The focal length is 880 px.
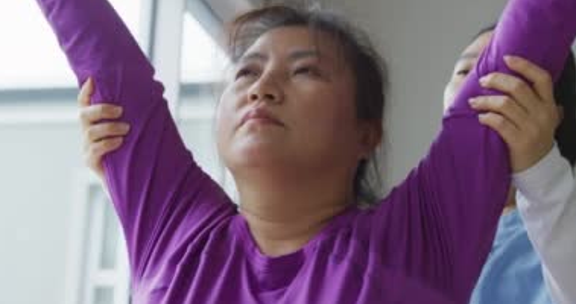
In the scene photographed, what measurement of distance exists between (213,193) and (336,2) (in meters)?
2.33

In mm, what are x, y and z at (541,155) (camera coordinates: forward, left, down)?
(721, -210, 3)

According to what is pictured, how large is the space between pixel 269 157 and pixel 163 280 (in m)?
0.14

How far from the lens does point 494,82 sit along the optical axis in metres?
0.70

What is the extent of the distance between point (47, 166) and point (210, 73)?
0.56 metres

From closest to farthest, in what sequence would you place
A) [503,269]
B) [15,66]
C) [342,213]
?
[342,213] → [503,269] → [15,66]

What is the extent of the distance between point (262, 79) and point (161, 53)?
1265 millimetres

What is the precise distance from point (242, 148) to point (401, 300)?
0.68 feet

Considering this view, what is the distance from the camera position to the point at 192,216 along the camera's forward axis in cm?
81

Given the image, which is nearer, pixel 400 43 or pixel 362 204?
pixel 362 204

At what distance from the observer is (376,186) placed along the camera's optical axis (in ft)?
3.36

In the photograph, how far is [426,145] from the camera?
2896 millimetres

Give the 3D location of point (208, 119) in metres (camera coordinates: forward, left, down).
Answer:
(2.42, 0.22, -0.09)

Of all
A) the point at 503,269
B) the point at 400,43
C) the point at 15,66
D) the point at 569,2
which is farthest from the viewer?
the point at 400,43

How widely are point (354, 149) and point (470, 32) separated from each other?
219 cm

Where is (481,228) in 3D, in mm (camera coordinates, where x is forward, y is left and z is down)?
(708, -156, 62)

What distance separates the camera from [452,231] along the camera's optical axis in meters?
0.70

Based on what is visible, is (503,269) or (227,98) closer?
(227,98)

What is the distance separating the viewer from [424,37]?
3.01m

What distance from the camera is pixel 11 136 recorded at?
1.89m

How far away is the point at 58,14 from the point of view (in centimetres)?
84

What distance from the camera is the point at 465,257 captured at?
705mm

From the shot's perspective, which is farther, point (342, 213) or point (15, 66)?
point (15, 66)
